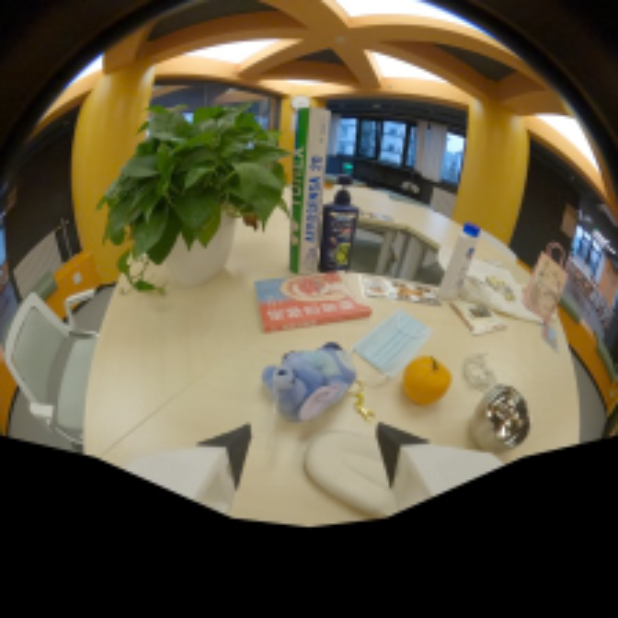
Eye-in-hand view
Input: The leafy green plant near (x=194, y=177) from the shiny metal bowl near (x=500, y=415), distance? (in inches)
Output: approx 20.1 in
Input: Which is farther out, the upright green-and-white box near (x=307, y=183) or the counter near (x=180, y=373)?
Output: It would be the upright green-and-white box.
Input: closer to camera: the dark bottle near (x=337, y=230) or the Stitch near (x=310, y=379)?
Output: The Stitch is closer.
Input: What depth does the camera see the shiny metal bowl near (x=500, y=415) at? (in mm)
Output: 216 mm, roughly.
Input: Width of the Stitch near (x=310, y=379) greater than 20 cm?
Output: No
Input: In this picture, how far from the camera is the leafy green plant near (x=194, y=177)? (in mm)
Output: Close to 253 mm.
